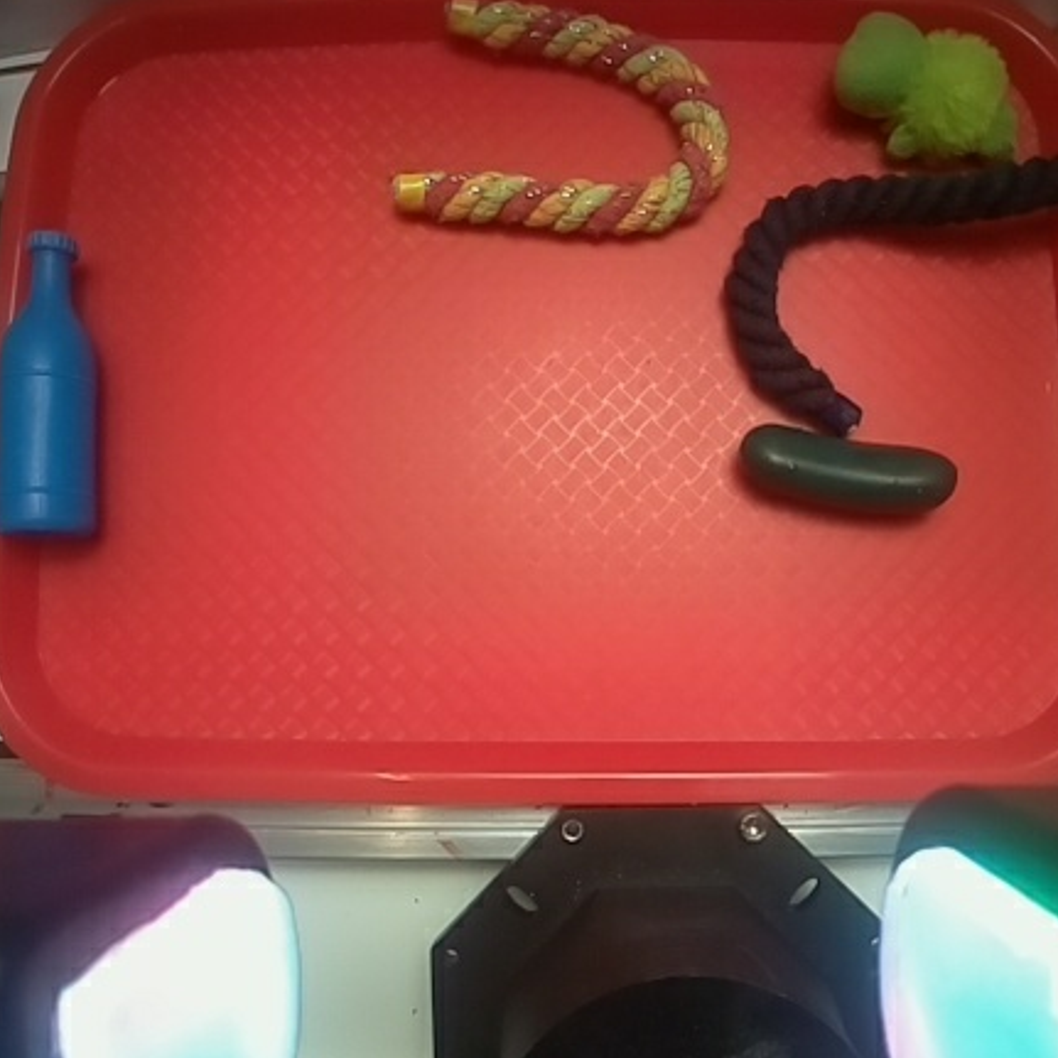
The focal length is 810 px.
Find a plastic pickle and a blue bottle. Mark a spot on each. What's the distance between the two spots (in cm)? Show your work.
Plastic pickle: at (848, 470), depth ≈ 27.3 cm
Blue bottle: at (45, 418), depth ≈ 27.7 cm
Offset in the image plane ≈ 28.0 cm
Depth offset = 27.7 - 27.3 = 0.4 cm
Straight-line distance = sqrt(offset in the image plane^2 + depth offset^2) = sqrt(28.0^2 + 0.4^2) = 28.0 cm
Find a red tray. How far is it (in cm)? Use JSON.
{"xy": [556, 632], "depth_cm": 28.9}
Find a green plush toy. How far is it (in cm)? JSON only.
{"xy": [926, 84], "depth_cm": 27.3}
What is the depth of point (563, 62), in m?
0.305
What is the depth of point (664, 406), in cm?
29.4
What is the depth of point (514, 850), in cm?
28.6
